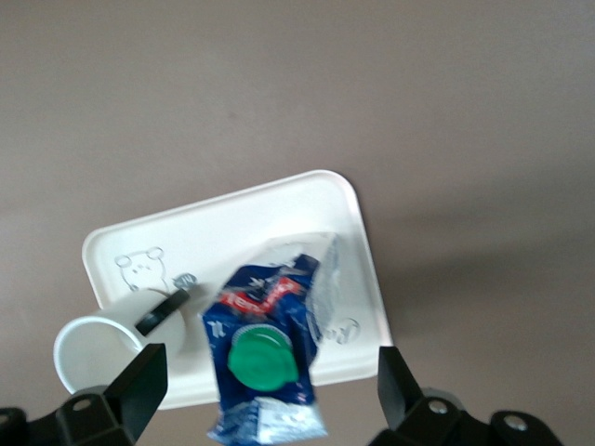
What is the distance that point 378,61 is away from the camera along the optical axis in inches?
12.98

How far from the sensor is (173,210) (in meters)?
0.383

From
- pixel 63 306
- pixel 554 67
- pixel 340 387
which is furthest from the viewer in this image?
pixel 63 306

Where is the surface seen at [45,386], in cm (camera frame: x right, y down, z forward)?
(-32.6, 20.8, 45.6)

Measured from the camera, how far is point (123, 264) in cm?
40.7

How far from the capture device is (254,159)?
36.4 centimetres

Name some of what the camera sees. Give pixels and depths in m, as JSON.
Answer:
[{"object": "milk", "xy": [270, 362], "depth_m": 0.176}, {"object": "cup", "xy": [88, 353], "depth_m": 0.360}]

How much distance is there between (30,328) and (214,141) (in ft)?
1.105

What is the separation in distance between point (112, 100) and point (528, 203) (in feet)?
1.403

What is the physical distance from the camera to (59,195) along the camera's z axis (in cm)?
40.5

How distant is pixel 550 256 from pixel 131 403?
366 millimetres

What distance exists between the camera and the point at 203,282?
1.294 ft

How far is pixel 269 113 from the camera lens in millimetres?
353

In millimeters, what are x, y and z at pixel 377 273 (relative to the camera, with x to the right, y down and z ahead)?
(79, 50, 365)

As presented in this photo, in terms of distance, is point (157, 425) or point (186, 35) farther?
point (157, 425)

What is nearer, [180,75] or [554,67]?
[554,67]

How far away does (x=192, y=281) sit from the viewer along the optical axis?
0.396 meters

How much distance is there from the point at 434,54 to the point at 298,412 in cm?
31.0
